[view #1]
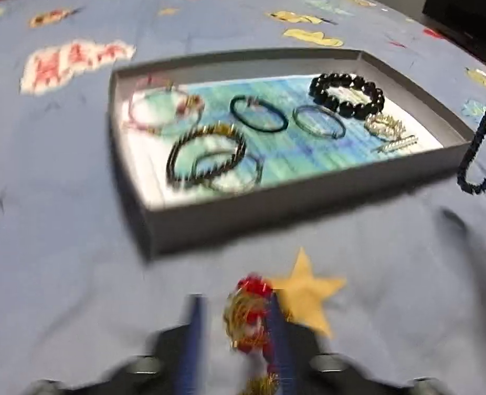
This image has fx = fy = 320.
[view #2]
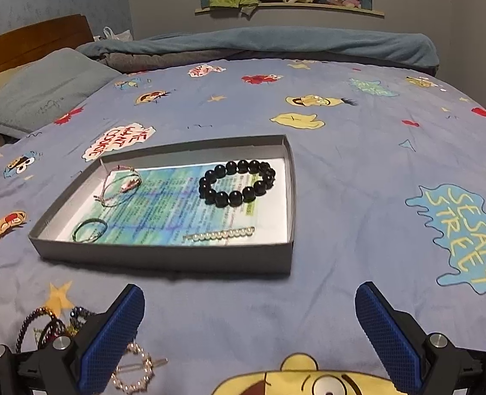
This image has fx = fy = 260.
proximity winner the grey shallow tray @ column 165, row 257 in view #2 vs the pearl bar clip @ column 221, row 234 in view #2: grey shallow tray
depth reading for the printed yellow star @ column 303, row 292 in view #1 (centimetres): 16.4
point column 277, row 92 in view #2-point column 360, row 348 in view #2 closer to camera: point column 360, row 348 in view #2
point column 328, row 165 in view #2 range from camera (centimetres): 32.5
